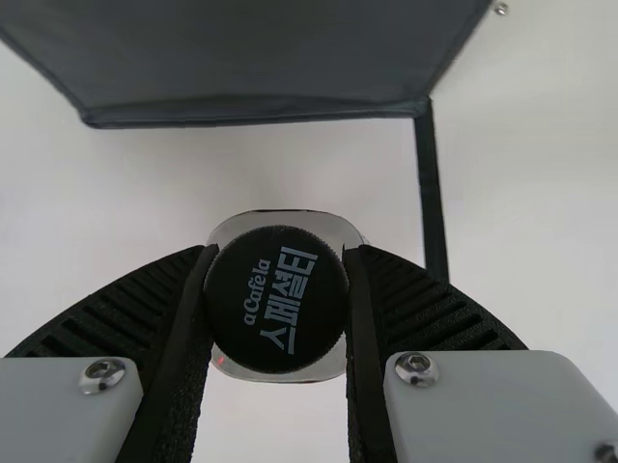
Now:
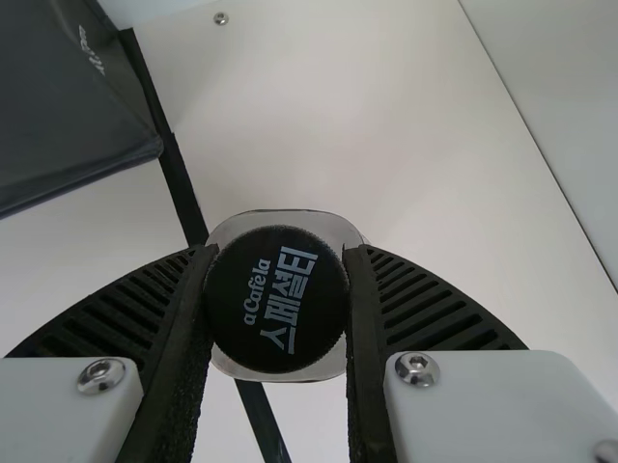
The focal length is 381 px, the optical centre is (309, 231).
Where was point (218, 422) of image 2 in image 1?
hidden
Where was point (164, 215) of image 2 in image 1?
[408, 171]
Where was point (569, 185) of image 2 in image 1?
out of view
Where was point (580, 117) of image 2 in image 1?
out of view
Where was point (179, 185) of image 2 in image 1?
[427, 149]
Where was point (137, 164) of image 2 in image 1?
[396, 117]
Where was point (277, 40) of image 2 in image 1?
[548, 47]
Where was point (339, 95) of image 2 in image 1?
[594, 117]
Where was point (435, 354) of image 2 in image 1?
on the gripper
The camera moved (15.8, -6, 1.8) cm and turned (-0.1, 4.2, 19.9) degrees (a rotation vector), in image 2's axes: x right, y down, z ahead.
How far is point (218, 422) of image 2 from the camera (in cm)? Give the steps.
Match in image 1: hidden, so can't triangulate
Depth by eye ≈ 28.0 cm
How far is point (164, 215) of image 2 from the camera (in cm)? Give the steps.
Match in image 1: (408, 171)
Lens distortion: small
With the camera's turn undone = (408, 171) rotated by (0.1, -4.2, -19.9) degrees = (353, 146)
Parallax in x = 353 − 164 = 189 px
Pixels from centre = 353 − 309 = 44 px
Depth = (focal length × move right − pixels from centre × move ahead) ÷ parallax = (381 × 15.8 − 44 × 1.8) ÷ 189 = (6019.8 − 79.2) ÷ 189 = 5940.6 ÷ 189 = 31.4 cm
